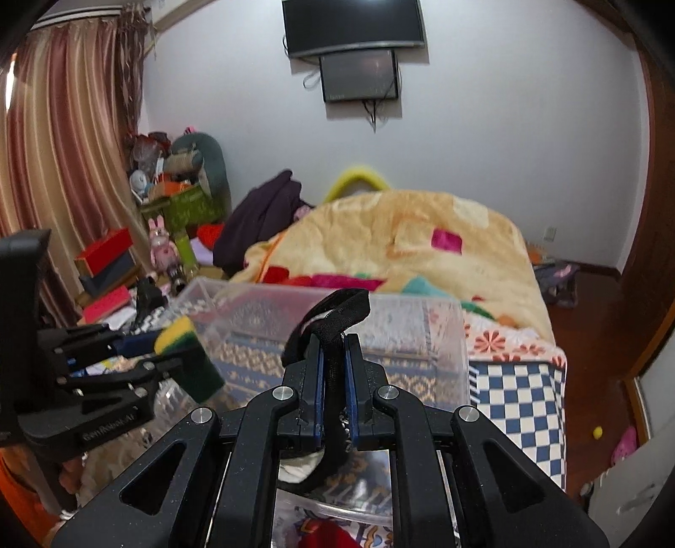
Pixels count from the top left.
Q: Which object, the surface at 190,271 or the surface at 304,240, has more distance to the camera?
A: the surface at 190,271
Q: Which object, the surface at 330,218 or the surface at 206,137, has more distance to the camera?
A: the surface at 206,137
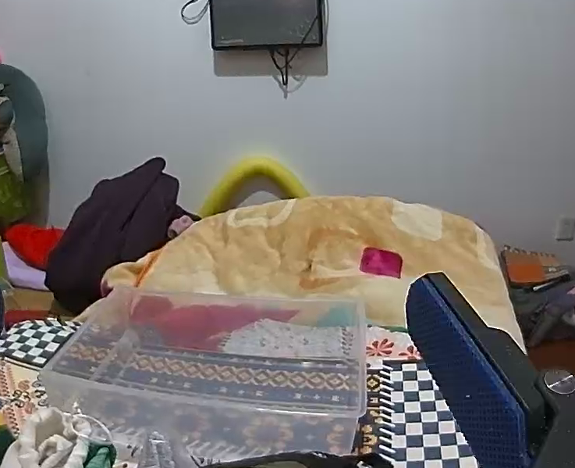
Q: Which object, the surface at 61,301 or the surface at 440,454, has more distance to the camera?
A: the surface at 61,301
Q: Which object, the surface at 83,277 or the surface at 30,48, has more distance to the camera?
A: the surface at 30,48
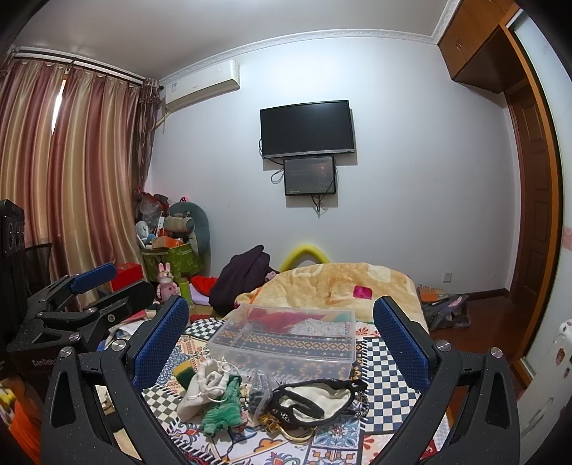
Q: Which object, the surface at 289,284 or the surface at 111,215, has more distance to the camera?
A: the surface at 111,215
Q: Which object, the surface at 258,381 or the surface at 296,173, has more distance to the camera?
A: the surface at 296,173
